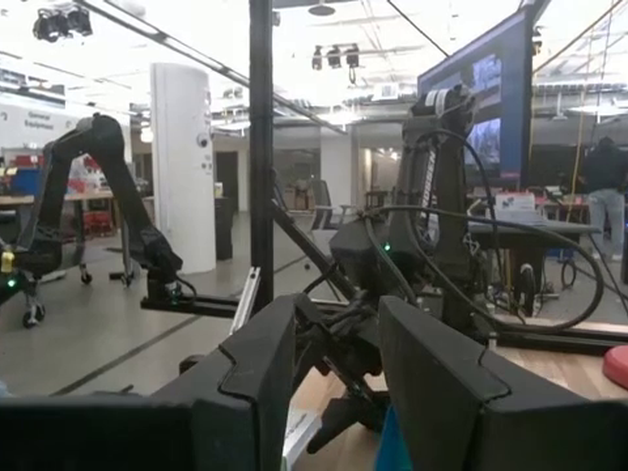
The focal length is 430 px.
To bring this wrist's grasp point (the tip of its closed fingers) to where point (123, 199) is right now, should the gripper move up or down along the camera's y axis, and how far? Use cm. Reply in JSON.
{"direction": "up", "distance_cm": 9.0}

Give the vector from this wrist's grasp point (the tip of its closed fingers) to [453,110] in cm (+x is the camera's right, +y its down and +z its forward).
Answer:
(18.1, -18.7, 47.1)

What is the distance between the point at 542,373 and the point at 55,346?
2.980m

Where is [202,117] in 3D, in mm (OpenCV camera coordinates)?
(-1180, -1246, 4447)

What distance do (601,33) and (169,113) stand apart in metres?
4.576

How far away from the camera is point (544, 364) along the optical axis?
0.655 metres

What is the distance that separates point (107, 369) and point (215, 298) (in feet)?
6.305

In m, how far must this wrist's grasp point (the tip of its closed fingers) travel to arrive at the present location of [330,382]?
0.517

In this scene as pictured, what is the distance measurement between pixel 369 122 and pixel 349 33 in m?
1.052

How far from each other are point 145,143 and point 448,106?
16.929 ft

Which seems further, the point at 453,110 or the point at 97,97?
the point at 97,97

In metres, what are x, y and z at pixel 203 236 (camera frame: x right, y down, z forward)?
(-1.199, 0.007, 4.578)

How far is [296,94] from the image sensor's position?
5.198 metres

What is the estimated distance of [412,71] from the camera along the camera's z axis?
204.31 inches

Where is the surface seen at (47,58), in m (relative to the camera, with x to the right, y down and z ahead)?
(-3.001, -1.998, 4.657)

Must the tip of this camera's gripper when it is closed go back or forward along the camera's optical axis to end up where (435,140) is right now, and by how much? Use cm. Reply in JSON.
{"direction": "forward", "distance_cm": 44.7}

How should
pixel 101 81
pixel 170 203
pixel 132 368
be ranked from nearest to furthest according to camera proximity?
1. pixel 132 368
2. pixel 170 203
3. pixel 101 81

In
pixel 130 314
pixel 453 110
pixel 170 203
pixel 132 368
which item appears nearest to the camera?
pixel 453 110

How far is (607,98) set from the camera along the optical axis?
466.7cm

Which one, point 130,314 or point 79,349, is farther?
point 130,314

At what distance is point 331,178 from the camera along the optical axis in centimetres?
521.6

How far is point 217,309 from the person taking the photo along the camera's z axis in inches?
34.15

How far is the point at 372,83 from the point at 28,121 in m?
4.123

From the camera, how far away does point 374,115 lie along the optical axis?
5242 mm

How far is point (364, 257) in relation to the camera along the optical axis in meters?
0.446

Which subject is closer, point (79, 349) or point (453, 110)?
point (453, 110)

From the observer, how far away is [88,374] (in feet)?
7.704
